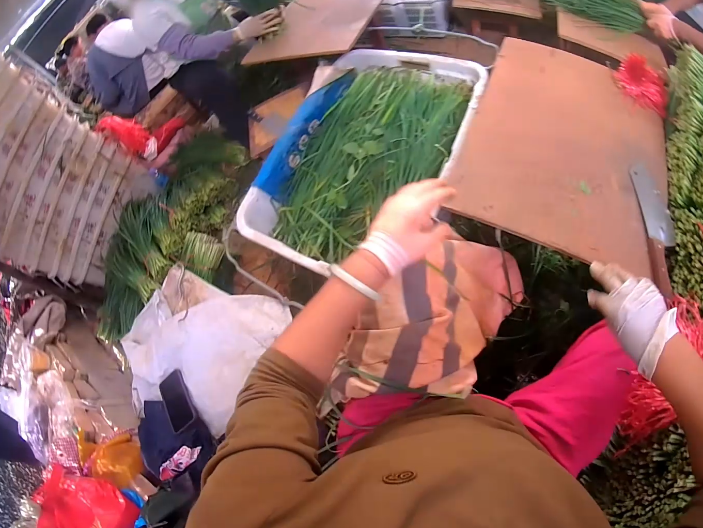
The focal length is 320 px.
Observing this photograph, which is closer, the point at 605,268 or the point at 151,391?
the point at 605,268

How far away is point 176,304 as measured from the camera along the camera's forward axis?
0.75 m

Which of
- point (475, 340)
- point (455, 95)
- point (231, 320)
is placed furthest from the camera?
point (455, 95)

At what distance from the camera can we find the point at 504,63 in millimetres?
619

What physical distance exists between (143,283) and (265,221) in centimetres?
59.8

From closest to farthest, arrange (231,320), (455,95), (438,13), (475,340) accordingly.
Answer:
1. (475,340)
2. (231,320)
3. (455,95)
4. (438,13)

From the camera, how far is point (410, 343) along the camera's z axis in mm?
444

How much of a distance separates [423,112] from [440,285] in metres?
0.53

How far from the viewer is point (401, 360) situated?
444 millimetres

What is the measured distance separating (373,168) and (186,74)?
36.83 inches

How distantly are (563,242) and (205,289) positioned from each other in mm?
777

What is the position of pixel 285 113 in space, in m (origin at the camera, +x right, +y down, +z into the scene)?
(-0.225, -0.512, 0.978)

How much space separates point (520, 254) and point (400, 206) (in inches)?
19.26

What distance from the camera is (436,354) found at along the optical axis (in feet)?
1.48

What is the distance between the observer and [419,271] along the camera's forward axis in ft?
1.50

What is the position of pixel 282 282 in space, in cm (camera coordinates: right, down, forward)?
(-24.1, 6.5, 109.1)

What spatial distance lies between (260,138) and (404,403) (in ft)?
3.01

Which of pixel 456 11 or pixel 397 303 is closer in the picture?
pixel 397 303

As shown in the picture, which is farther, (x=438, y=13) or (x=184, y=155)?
(x=184, y=155)

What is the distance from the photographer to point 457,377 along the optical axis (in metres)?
0.46

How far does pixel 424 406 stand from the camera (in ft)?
1.35

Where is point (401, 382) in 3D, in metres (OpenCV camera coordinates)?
(0.073, 0.174, 0.441)

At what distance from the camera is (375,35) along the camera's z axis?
1053 mm
